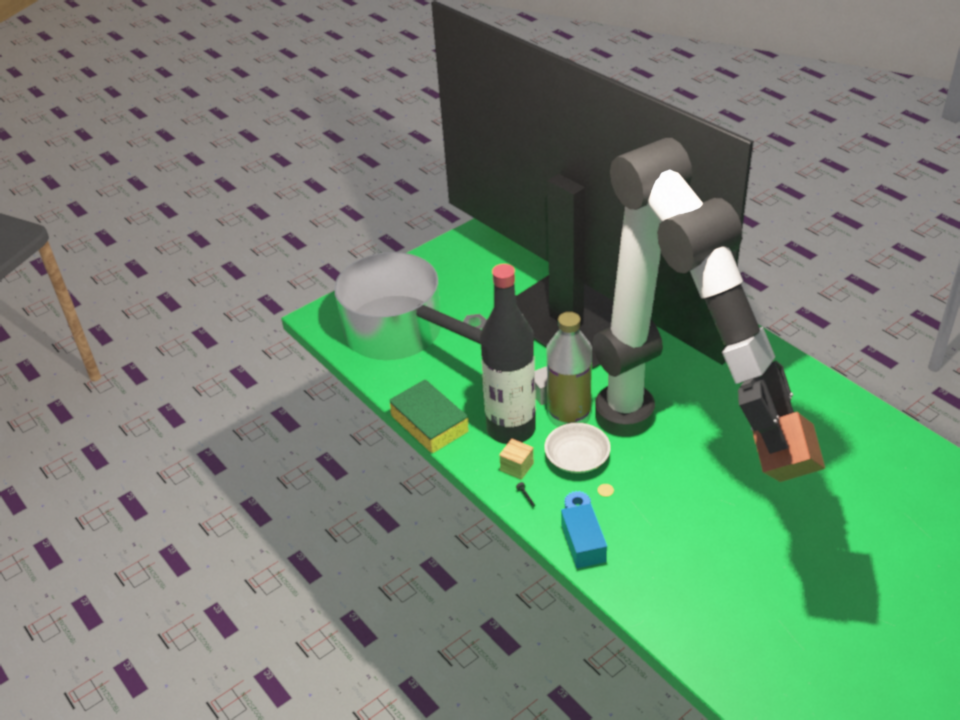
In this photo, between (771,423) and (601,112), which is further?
(601,112)

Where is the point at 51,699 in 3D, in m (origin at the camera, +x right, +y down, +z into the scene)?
(-0.836, 0.662, 2.174)

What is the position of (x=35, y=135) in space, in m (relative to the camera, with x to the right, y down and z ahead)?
(-1.508, -0.762, 3.782)

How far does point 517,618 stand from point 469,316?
2.349 feet

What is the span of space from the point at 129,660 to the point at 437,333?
0.97m

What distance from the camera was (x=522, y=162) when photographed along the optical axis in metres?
1.76

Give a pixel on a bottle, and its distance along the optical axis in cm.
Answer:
(508, 364), 156.1 cm

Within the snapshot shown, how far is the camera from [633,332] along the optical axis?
1547 mm

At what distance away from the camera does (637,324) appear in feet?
5.04

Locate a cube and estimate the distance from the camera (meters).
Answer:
(516, 459), 1.601 meters

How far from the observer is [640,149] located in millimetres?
1363

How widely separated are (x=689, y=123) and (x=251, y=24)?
10.673 ft

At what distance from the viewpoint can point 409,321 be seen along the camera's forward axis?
1.78 metres

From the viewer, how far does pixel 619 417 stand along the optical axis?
1.65 meters

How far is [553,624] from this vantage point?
7.341 ft

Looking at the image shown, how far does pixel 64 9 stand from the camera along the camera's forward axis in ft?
14.81

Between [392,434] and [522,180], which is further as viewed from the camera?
[392,434]

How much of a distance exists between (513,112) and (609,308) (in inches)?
14.79

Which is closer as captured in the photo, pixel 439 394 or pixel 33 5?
pixel 439 394
